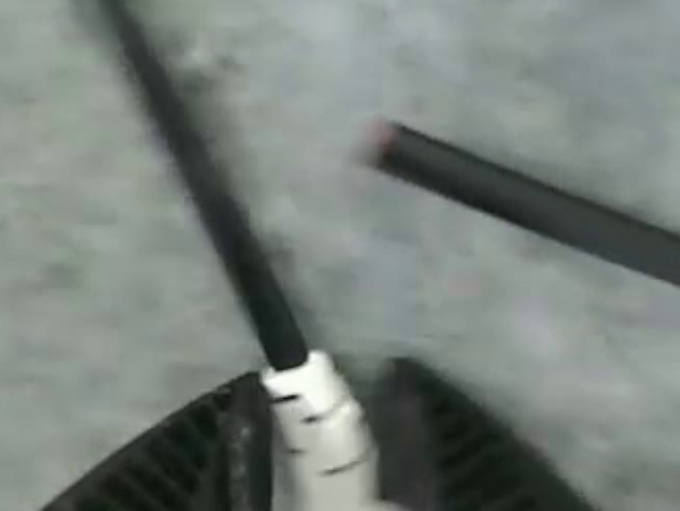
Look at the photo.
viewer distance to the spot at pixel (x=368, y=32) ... 10.6 cm
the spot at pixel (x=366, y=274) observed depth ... 12.1 cm
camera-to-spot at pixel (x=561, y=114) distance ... 10.7 cm
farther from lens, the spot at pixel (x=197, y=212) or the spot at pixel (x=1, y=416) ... the spot at pixel (x=1, y=416)
